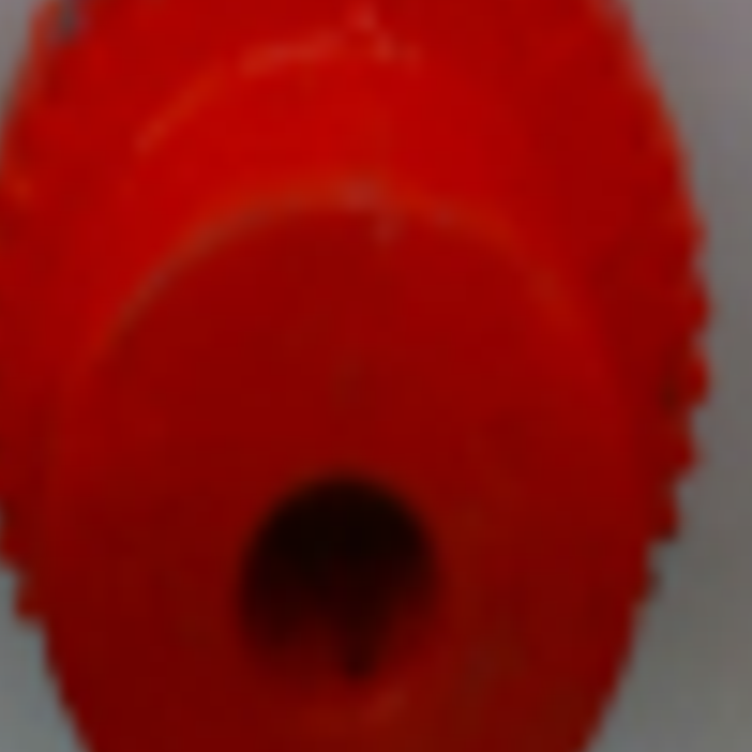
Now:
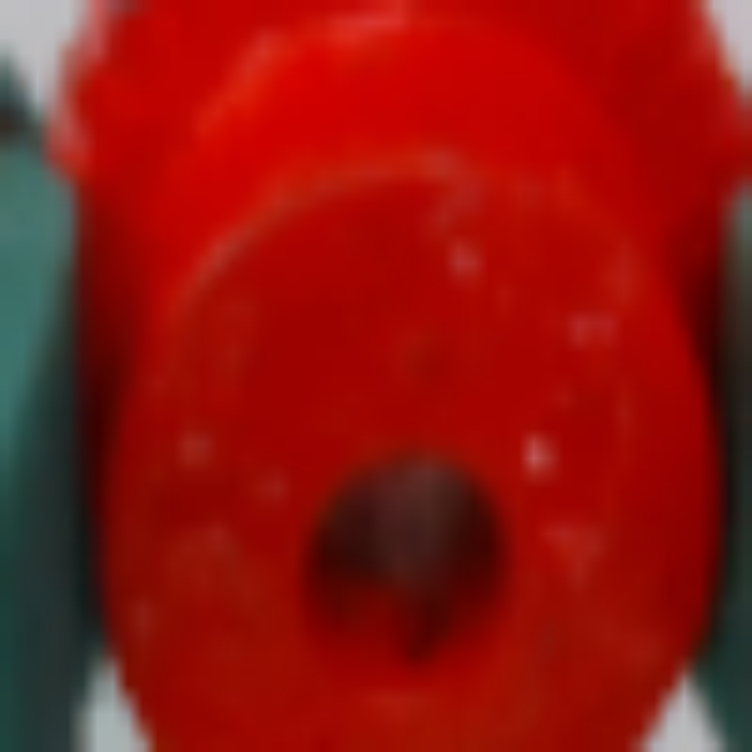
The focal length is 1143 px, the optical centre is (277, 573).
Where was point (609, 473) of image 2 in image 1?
moved
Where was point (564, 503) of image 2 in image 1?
moved
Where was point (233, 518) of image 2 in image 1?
moved
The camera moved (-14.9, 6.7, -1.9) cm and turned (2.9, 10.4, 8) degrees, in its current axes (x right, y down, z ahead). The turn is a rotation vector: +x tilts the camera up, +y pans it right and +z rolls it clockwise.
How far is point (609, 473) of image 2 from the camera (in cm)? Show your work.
Match in image 1: it moved, so can't triangulate
Depth by eye ≈ 9.0 cm
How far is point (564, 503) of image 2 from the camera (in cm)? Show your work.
Match in image 1: it moved, so can't triangulate
Depth by eye ≈ 9.0 cm
